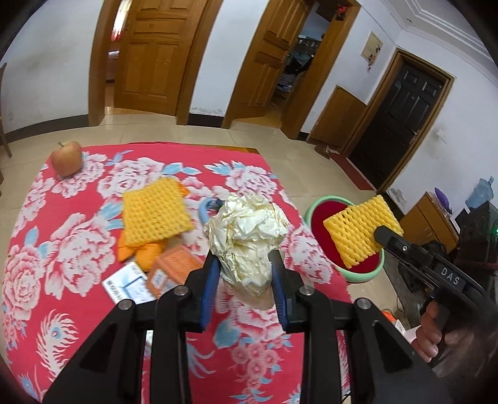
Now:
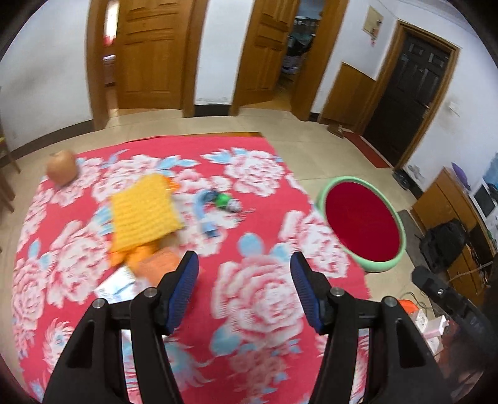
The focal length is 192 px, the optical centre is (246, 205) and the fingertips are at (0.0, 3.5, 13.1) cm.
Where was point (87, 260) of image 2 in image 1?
[92, 253]
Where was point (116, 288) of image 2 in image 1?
[124, 282]
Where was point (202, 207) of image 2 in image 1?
[205, 213]
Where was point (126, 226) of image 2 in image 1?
[136, 223]
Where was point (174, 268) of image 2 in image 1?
[195, 266]
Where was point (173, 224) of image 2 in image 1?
[183, 226]
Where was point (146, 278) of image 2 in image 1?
[163, 274]
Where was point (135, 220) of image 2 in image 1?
[146, 218]
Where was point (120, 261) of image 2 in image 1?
[128, 256]
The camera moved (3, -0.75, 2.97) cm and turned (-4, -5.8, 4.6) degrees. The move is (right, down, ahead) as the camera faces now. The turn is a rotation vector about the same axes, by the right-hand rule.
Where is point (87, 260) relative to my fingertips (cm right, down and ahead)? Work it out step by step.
Same point in image 1: (92, 253)
Lens distortion: too large to triangulate
Depth ≈ 17.9 cm
Right of the camera ≈ -20.8 cm
Down from the camera ≈ 7.2 cm
Offset = (right, down, depth) − fingertips = (-20.8, 7.2, 17.9) − (0.0, 3.5, 13.1) = (-20.8, 3.7, 4.8) cm
Between the fingers? no
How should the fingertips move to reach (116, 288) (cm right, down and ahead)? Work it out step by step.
Same point in image 1: (124, 282)
Lens distortion: too large to triangulate
Depth ≈ 15.2 cm
Right of the camera ≈ -13.6 cm
Down from the camera ≈ 8.7 cm
Offset = (right, down, depth) − fingertips = (-13.6, 8.7, 15.2) − (0.0, 3.5, 13.1) = (-13.6, 5.2, 2.1) cm
Between the fingers? no
